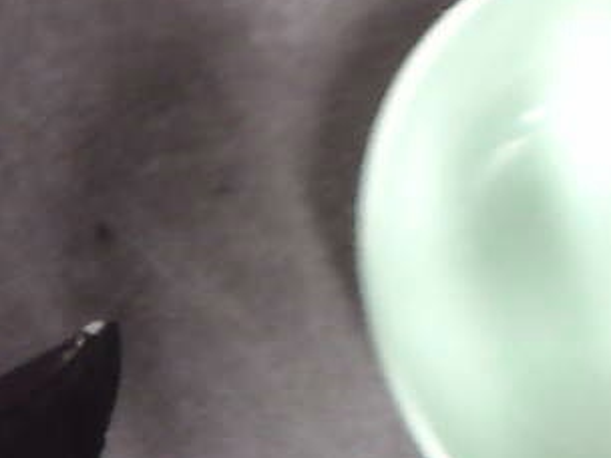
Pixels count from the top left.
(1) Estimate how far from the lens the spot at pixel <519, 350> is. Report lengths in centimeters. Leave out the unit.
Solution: 22.7
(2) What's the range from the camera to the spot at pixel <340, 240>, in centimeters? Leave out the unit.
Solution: 23.1
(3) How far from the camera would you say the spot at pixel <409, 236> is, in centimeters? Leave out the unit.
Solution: 21.1
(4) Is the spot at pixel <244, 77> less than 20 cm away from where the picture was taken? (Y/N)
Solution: N
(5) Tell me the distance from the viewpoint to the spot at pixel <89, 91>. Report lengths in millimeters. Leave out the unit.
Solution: 230
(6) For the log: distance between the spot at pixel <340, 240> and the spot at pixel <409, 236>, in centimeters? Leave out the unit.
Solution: 2.5
